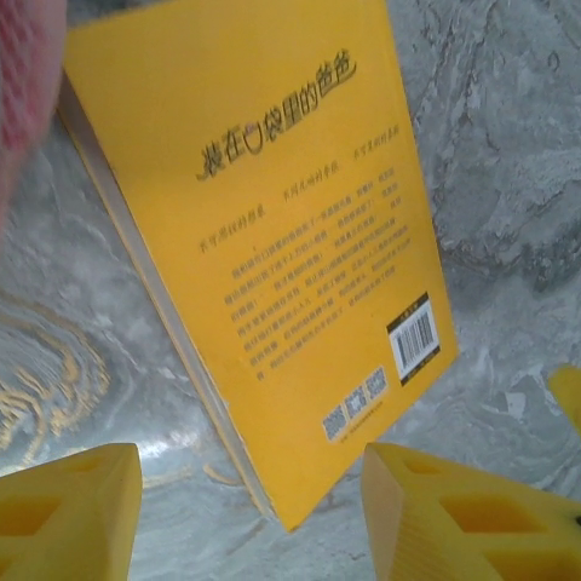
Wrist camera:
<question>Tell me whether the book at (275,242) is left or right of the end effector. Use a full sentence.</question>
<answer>For alignment with the book at (275,242), the direction of travel is right.</answer>
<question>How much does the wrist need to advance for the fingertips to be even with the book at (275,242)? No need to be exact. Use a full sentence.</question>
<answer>Looking down the gripper's axis, the fingertips are behind the book at (275,242) by 10 cm.</answer>
